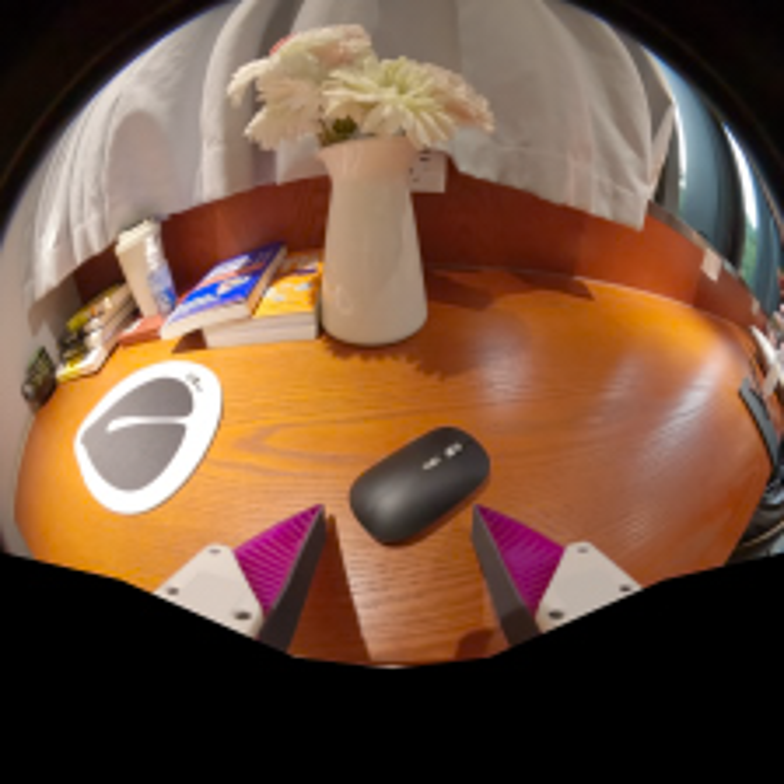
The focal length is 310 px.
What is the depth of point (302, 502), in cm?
20.9
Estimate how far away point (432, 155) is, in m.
0.324
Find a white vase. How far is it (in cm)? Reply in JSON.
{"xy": [372, 239], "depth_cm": 27.1}
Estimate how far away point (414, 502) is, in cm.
18.5
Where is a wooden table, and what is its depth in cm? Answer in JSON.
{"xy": [526, 386], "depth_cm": 29.5}
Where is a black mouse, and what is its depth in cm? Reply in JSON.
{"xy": [418, 488], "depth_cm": 18.9}
